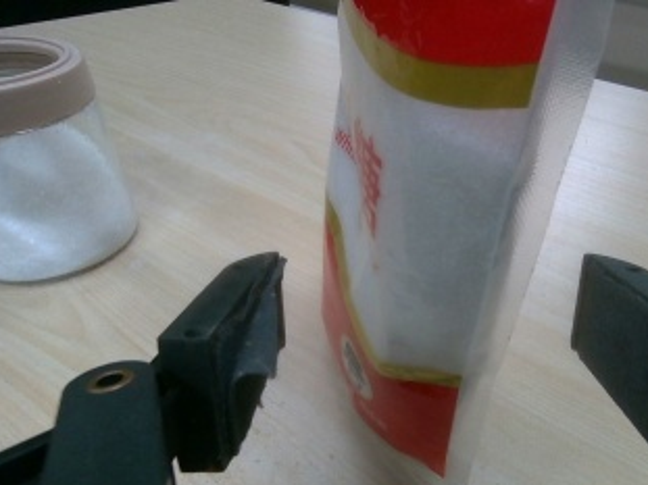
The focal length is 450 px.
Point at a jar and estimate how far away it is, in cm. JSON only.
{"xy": [38, 205], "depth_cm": 19.7}
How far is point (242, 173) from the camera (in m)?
0.306
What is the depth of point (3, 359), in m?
0.188
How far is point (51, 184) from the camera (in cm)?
19.6
